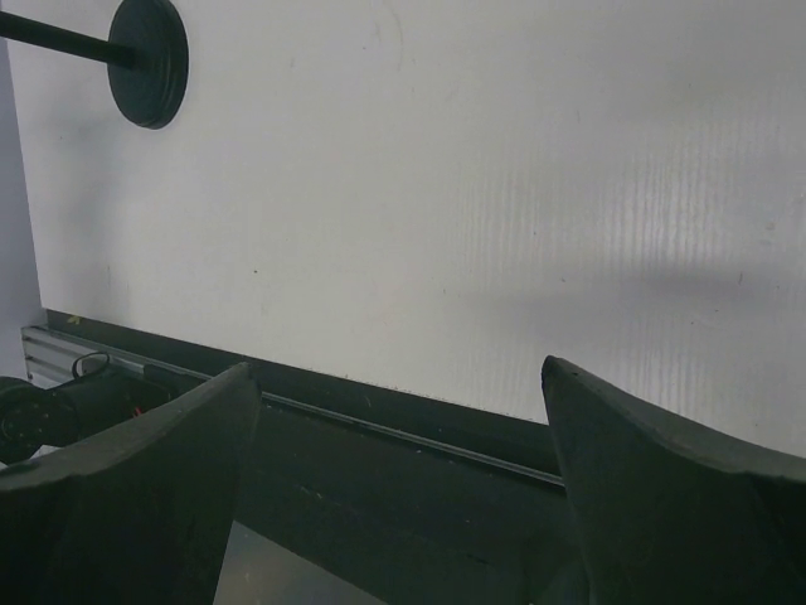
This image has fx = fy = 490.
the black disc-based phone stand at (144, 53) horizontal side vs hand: left
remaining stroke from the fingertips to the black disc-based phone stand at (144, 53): 35 centimetres
